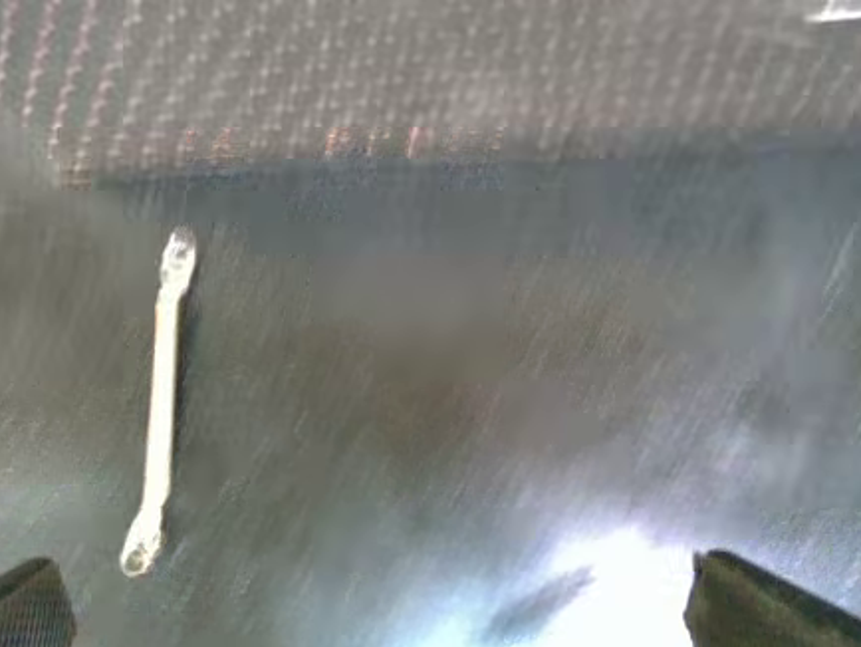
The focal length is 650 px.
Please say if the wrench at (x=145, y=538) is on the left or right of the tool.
That's left.
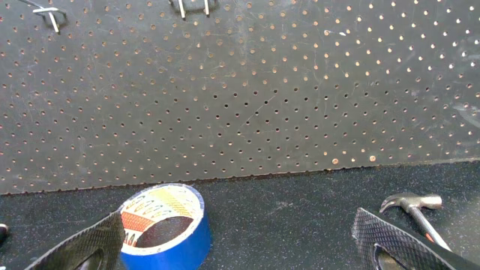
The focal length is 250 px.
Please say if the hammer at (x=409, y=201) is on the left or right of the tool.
That's right.
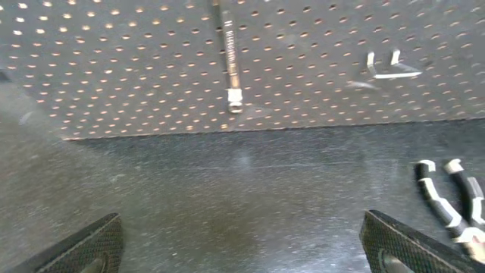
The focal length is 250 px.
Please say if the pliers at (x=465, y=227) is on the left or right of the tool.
That's right.
